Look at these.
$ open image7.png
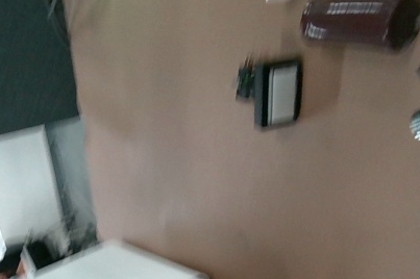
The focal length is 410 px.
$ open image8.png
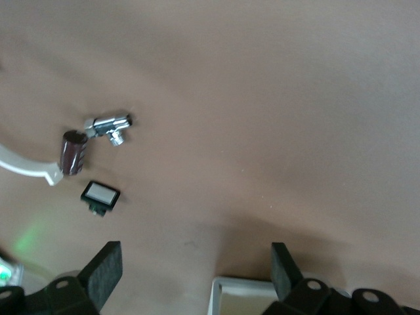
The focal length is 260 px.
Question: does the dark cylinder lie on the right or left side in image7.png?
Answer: Right

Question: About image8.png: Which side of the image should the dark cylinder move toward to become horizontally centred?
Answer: Right

